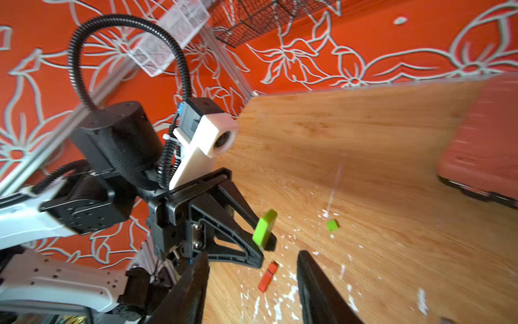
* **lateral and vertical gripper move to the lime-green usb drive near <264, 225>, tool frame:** 0.9 centimetres right, 4.1 centimetres down.
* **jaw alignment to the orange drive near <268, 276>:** 3.0 centimetres right, 29.0 centimetres down.
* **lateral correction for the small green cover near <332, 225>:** Right.
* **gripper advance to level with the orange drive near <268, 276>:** 17.5 centimetres.
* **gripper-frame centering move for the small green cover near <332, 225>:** 15.7 centimetres right, 18.8 centimetres down.
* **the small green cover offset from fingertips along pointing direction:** 20.9 centimetres.
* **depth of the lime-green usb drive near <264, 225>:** 17.1 centimetres.
